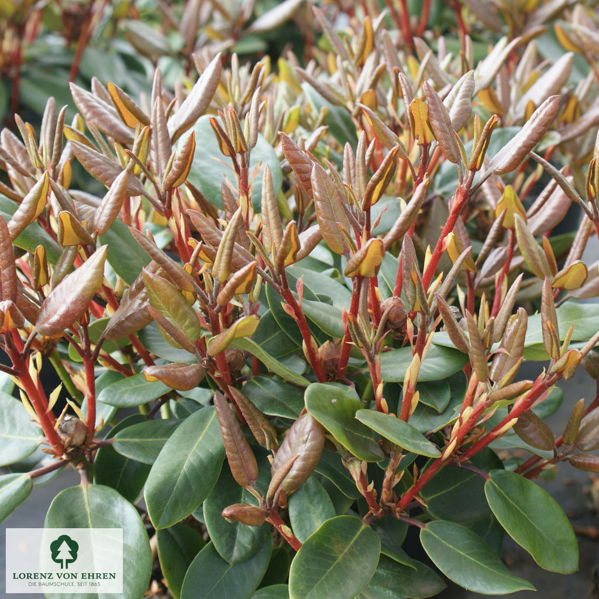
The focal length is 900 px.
So which is larger, the green leaf @ (x=185, y=468) or else the copper-colored young leaf @ (x=72, y=296)?
Answer: the green leaf
Report the point-to-point distance between the green leaf @ (x=185, y=468) and the copper-colored young leaf @ (x=72, y=296).
Answer: approximately 15.8 cm
Could you estimate how far the green leaf @ (x=185, y=468) is from the camera?
Answer: approximately 68.3 cm
